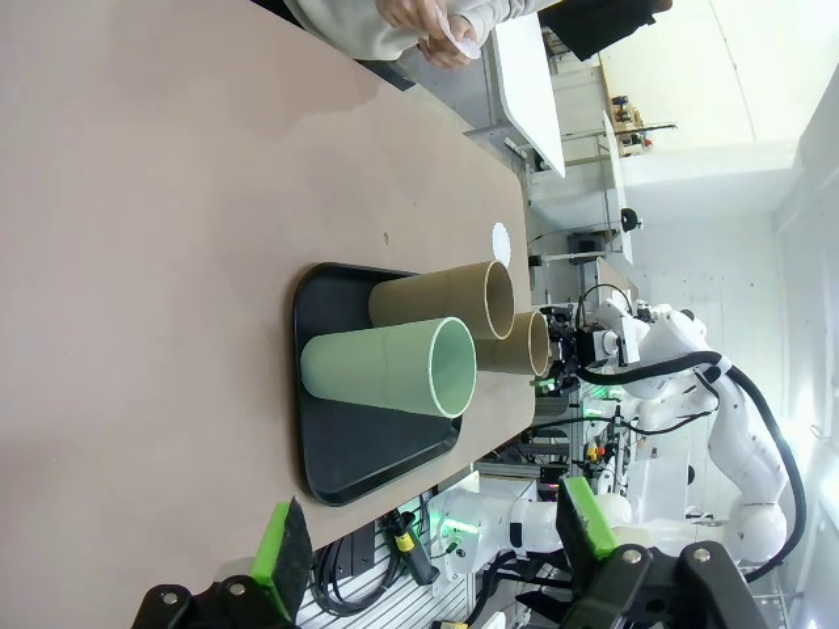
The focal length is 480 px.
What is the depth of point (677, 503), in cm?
207.2
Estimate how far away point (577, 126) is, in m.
4.082
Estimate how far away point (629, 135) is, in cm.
403.0
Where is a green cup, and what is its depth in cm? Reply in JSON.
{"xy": [387, 368], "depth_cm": 39.7}
